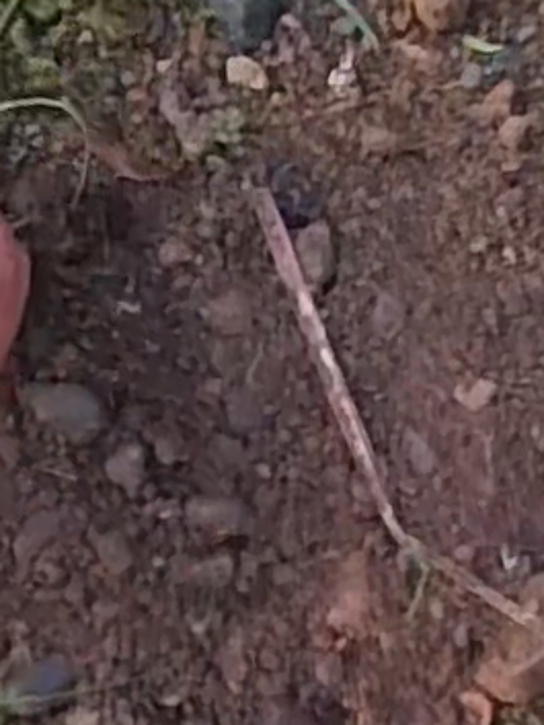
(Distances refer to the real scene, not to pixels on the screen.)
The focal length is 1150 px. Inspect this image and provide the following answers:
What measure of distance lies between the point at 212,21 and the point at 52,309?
0.158 m

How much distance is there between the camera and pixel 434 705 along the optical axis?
0.480m

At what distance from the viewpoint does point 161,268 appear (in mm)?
525

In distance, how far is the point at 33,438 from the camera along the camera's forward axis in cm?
50.4

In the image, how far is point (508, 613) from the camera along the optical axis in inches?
18.85

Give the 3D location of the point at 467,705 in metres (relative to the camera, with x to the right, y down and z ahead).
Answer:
(0.084, 0.147, 0.478)

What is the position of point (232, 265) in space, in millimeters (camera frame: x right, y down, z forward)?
(-17, -42, 520)

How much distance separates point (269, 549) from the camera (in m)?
0.517

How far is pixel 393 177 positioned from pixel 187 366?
12.8cm

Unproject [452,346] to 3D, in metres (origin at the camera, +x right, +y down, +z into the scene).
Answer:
(0.081, -0.007, 0.516)

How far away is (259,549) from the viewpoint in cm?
51.9

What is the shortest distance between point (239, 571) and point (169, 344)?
10.6 cm

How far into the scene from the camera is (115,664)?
1.592 feet

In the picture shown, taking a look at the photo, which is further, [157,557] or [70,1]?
[70,1]

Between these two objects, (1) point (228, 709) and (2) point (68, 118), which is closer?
(1) point (228, 709)

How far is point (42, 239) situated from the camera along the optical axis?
51.8cm

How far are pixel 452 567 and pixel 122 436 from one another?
6.29 inches

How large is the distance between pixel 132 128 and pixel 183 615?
224 millimetres

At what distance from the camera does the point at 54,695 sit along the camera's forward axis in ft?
1.578

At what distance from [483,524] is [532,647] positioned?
58 millimetres

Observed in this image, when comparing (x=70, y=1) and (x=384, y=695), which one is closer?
(x=384, y=695)
